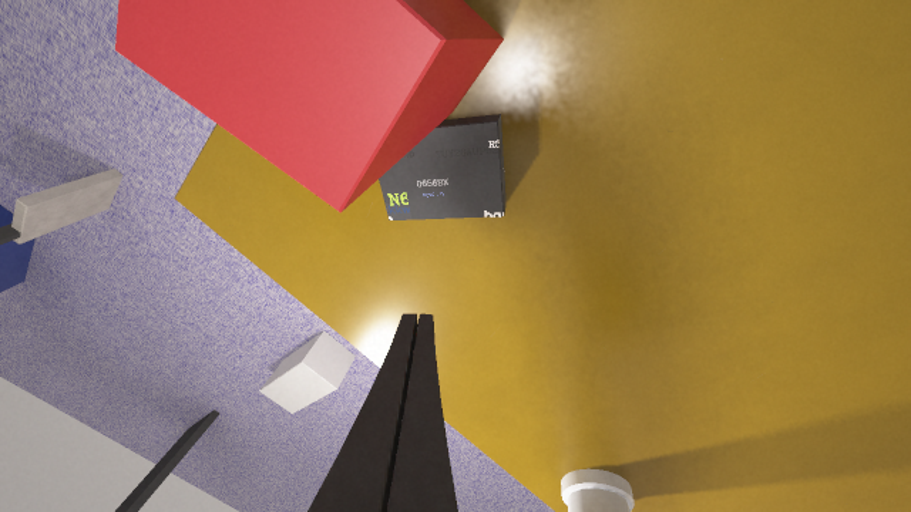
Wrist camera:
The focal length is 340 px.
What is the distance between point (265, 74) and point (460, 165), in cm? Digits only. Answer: 16.5
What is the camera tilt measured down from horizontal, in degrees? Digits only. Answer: 56
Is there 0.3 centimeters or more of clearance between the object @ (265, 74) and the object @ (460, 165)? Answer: yes
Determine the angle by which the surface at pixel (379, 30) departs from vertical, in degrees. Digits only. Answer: 90
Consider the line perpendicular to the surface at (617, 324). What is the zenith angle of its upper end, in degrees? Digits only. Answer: 0
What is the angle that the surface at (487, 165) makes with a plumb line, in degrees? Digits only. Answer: 90
